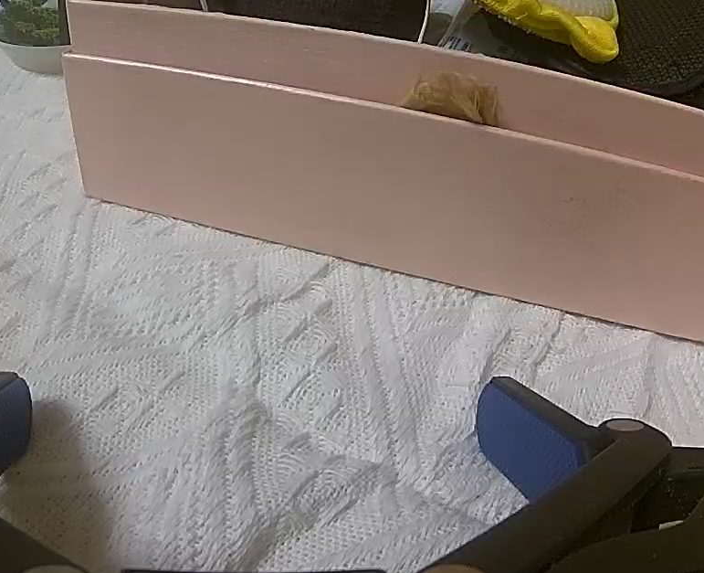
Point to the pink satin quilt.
Pink satin quilt not visible.
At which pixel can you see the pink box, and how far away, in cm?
column 390, row 191, 17.3 cm
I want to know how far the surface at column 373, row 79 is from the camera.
About 15.5 cm.
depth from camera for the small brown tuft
About 15.3 cm.
